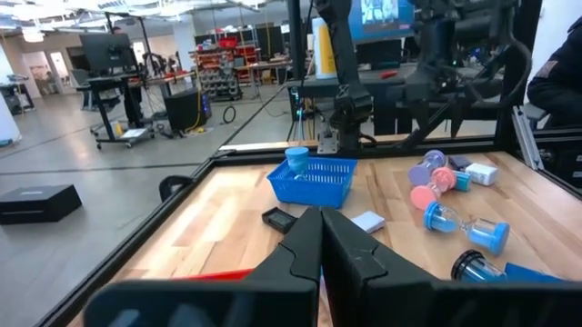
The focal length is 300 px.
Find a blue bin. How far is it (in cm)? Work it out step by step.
Position in the image: (322, 189)
Edges: (269, 175), (350, 184)
Size in pixels = √((350 - 269)² + (184 - 175)²) = 81 px
True size ≈ 15.7 cm
Distance = focal length × true size / size in pixels = 300 × 15.7 / 81 = 58.1 cm
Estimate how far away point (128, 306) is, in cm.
3.5
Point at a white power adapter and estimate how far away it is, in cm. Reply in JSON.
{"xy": [482, 172], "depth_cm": 55.4}
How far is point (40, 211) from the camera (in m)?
2.362
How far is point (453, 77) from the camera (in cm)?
49.4
